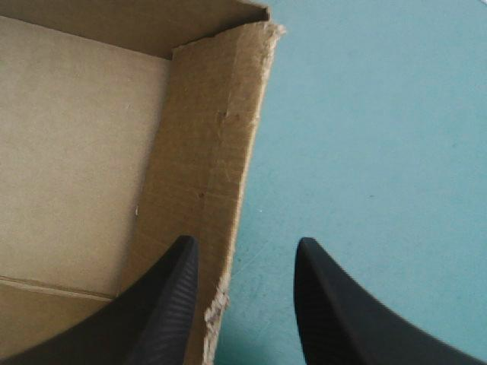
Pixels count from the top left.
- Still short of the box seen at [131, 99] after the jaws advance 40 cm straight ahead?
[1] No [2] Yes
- 1
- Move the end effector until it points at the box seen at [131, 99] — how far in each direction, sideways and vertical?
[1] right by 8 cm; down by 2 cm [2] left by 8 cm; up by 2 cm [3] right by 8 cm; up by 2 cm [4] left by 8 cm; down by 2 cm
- 2
